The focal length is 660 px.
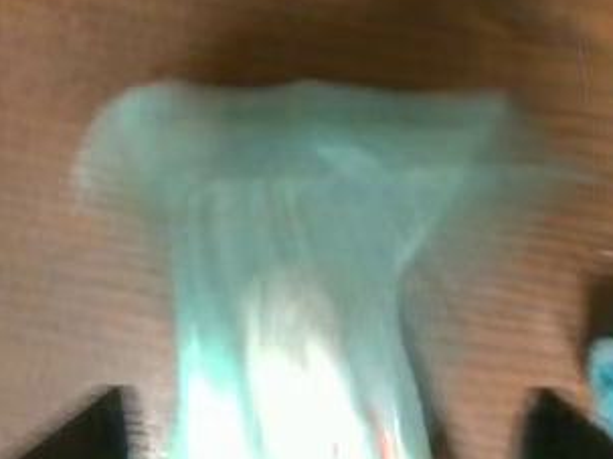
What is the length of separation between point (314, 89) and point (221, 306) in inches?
2.36

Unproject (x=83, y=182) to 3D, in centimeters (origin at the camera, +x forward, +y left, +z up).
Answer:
(16.4, 5.5, 1.2)

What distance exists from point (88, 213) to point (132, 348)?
0.036 m

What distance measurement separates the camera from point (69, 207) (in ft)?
0.540

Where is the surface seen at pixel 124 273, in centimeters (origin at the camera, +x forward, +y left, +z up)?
(16.7, 4.6, -1.1)

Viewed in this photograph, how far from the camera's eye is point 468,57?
6.57 inches

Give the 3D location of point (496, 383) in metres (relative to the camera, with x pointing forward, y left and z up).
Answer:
(0.178, -0.051, -0.041)

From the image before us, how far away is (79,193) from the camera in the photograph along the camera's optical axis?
16.4 centimetres

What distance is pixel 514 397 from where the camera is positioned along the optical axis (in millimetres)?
178

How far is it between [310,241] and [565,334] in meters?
0.074

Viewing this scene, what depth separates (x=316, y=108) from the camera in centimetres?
16.6

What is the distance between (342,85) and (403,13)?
0.024 m

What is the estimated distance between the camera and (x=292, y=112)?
16.5 centimetres

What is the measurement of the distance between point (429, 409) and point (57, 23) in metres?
0.137

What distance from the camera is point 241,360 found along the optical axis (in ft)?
0.565

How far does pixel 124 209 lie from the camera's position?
16.5 cm

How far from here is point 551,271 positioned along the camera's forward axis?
0.175 metres
